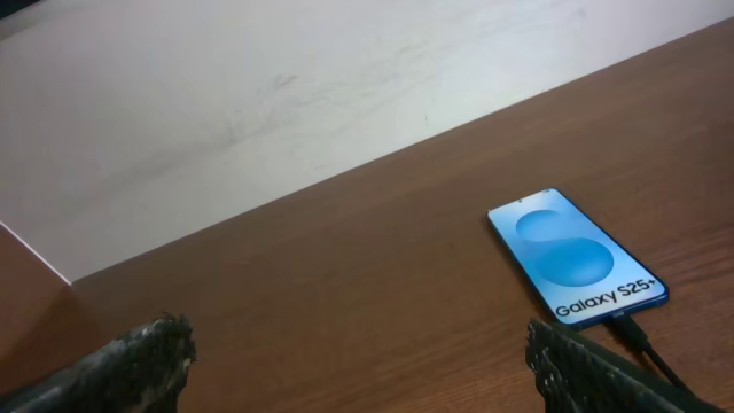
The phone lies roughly 25 centimeters from the fingertips.
